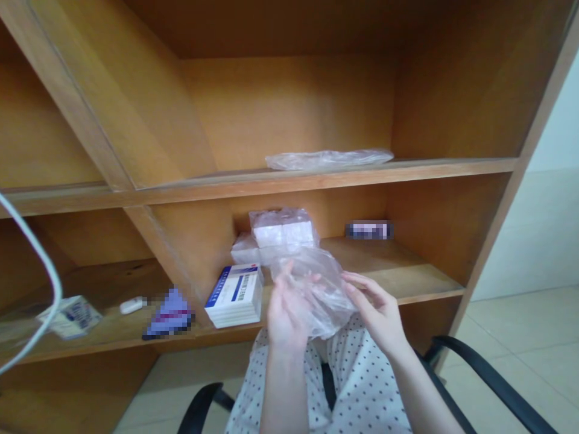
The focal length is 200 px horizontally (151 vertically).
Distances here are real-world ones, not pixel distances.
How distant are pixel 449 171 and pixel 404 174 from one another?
7.1 centimetres

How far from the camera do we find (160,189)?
0.248 meters

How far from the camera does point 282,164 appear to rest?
354 millimetres

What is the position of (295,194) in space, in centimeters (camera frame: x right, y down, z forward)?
(2.1, -9.5, 63.8)

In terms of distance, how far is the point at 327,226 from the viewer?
0.683m

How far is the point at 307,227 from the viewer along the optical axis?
51.4cm

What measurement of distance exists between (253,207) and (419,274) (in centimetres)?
51.2

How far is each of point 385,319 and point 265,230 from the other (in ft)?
1.150

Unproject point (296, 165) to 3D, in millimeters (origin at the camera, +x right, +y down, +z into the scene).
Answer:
(14, -122, 352)

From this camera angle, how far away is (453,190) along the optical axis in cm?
36.7

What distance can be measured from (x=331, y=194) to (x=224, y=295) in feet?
1.527

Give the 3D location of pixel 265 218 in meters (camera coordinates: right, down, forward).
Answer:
(-0.061, 0.005, 0.535)

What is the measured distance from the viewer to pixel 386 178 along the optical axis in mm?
254

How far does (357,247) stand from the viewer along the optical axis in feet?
2.039

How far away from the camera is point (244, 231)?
65.4cm

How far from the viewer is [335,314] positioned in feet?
0.928

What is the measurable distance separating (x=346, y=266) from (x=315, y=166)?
362 millimetres

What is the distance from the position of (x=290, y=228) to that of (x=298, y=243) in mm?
65
